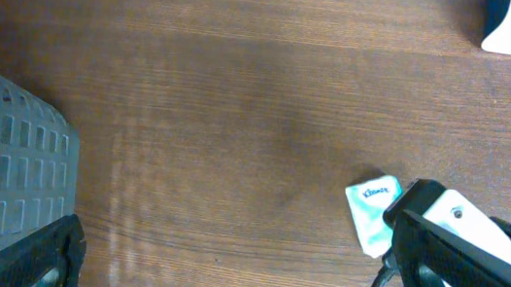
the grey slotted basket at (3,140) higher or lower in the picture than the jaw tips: Higher
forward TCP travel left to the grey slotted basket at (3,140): 15 cm
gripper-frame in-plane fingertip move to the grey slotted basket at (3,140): Left: 20 cm, then down: 6 cm
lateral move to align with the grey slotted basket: Left: 20 cm
